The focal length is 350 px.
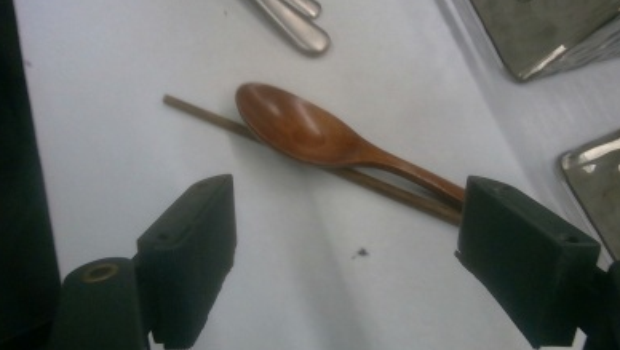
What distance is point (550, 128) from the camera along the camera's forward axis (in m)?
0.21

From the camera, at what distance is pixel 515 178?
197 millimetres

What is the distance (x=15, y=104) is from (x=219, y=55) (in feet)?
0.38

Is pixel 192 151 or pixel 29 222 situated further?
pixel 29 222

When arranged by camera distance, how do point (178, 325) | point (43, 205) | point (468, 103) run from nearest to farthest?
point (178, 325), point (43, 205), point (468, 103)

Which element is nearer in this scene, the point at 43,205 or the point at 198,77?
the point at 43,205

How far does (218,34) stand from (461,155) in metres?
0.15

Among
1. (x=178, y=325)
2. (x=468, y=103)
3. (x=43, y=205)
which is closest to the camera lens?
(x=178, y=325)

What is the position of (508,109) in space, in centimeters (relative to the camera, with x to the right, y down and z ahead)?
(12.2, -4.0, 20.9)

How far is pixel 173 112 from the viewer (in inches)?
7.05

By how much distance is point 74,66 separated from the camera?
0.18 metres

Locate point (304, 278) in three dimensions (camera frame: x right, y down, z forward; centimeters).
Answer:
(-0.3, 4.9, 16.6)

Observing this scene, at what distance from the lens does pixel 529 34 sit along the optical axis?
0.627 feet

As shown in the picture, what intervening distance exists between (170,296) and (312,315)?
108 millimetres

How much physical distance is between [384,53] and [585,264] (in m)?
0.17

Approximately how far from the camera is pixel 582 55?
19.7 cm

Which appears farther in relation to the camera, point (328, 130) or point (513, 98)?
point (513, 98)

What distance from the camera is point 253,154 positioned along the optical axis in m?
0.18

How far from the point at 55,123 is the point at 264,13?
0.12m

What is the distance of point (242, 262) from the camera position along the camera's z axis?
16.4cm

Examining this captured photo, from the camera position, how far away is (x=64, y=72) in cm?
17.7

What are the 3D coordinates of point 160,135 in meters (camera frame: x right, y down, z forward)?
(-0.075, -0.020, 0.175)

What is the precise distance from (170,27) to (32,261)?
0.15 m
